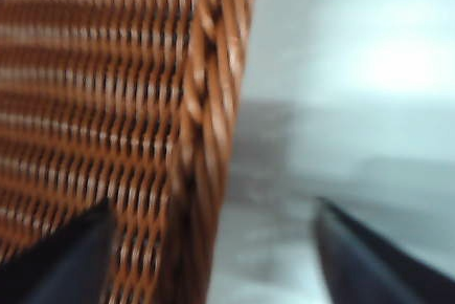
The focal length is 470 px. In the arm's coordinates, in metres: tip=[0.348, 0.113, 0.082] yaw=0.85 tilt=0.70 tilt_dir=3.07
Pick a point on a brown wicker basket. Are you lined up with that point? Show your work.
Brown wicker basket: at (62, 15)
Spot straight below the gripper: (292, 223)
Gap right in the image ~ -0.101 m
Gap up in the image ~ 0.091 m
Image right, in the arm's axes = (cos(yaw), sin(yaw)) = (cos(0.85), sin(0.85)) = (0.660, 0.751)
Image up, in the arm's axes = (-sin(yaw), cos(yaw)) = (-0.751, 0.660)
Move = gap right * image right + gap up * image up = -0.101 * (0.660, 0.751) + 0.091 * (-0.751, 0.660) = (-0.135, -0.016) m
Goal = tip + move = (0.348, 0.113) + (-0.135, -0.016) = (0.213, 0.097) m
Length of the move = sqrt((-0.135)**2 + (-0.016)**2) = 0.136 m
Lined up (within 0.02 m)? 0.136 >= 0.02, so no
